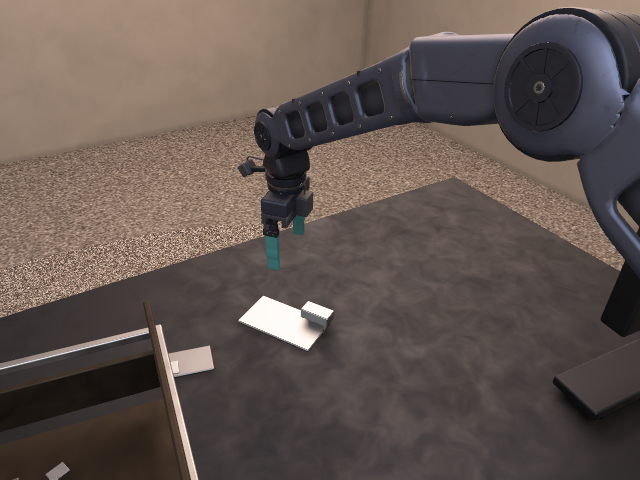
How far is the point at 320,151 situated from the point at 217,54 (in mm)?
958

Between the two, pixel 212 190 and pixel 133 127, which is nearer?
pixel 212 190

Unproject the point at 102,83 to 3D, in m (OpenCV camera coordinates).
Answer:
(-1.319, -0.949, 3.242)

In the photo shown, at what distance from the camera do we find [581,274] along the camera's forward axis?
1198 mm

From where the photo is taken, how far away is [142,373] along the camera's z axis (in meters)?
0.82

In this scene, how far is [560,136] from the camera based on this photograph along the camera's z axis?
16.10 inches

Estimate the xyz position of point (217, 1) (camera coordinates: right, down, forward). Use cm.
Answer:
(-64.6, -150.3, 337.0)

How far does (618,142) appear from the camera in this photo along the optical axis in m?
0.38

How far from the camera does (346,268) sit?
119.7 cm

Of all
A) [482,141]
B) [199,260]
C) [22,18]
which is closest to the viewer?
[199,260]

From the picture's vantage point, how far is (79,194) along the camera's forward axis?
2.89m

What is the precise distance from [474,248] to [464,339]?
1.049 ft

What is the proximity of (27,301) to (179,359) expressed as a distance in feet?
5.00

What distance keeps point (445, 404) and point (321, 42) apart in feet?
11.42

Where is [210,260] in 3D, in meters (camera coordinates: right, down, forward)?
(-0.248, 0.046, 1.210)

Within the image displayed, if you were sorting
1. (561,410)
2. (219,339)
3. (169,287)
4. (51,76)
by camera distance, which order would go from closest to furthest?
(561,410)
(219,339)
(169,287)
(51,76)

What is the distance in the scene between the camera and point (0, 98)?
2.99 m

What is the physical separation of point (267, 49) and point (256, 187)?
4.100ft

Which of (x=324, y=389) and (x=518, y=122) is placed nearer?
(x=518, y=122)

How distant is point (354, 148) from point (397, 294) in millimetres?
2444

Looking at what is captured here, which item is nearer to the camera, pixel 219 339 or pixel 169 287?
pixel 219 339

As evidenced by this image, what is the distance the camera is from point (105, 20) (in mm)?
3084

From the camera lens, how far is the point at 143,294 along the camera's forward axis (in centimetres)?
110.7
